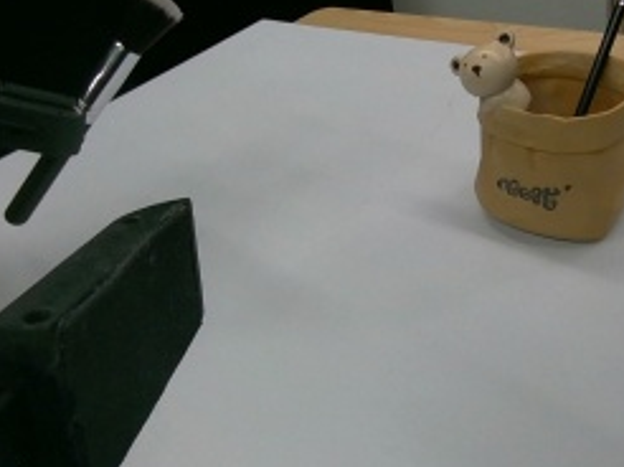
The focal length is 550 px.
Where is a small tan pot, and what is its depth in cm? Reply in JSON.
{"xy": [556, 156], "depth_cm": 25.4}
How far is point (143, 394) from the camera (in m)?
0.076
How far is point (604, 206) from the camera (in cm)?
26.9
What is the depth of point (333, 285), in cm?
29.8
